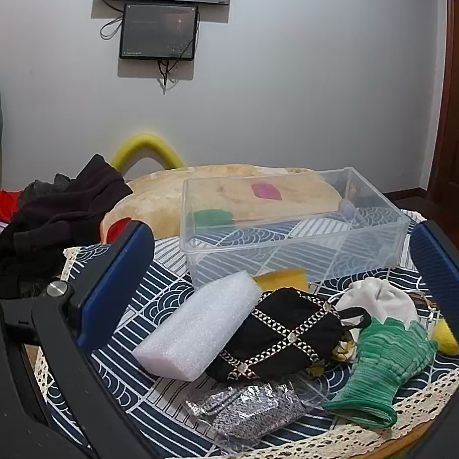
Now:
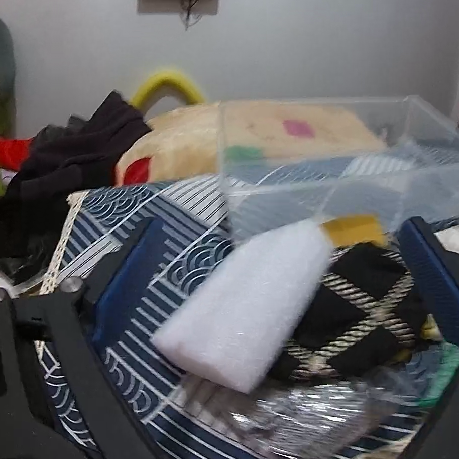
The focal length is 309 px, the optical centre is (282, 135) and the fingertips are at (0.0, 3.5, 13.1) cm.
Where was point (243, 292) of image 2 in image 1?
[195, 318]
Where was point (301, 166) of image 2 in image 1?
[254, 229]
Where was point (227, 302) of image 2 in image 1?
[184, 325]
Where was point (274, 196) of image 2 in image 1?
[228, 254]
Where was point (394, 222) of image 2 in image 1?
[327, 273]
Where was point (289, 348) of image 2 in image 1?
[226, 358]
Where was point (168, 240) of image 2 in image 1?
[146, 286]
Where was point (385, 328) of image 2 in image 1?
[296, 348]
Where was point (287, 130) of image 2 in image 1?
[255, 193]
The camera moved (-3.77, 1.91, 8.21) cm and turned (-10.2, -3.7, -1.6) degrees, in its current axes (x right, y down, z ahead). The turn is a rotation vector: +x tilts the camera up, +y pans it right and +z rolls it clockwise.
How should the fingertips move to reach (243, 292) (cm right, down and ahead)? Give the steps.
Match in image 1: (195, 318)
Lens distortion: too large to triangulate
Depth ~ 14.7 cm
Right of the camera ~ -2.1 cm
Down from the camera ~ 8.2 cm
From the fingertips = (right, down, depth) - fingertips = (-2.1, 8.2, 14.7) - (0.0, 3.5, 13.1) = (-2.1, 4.7, 1.6) cm
Would closing now pinch that exact spot? no
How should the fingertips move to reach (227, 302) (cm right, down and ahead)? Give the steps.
Match in image 1: (184, 325)
Lens distortion: too large to triangulate
Depth ~ 14.2 cm
Right of the camera ~ -2.9 cm
Down from the camera ~ 8.7 cm
From the fingertips = (right, down, depth) - fingertips = (-2.9, 8.7, 14.2) - (0.0, 3.5, 13.1) = (-2.9, 5.2, 1.1) cm
Would closing now pinch that exact spot? no
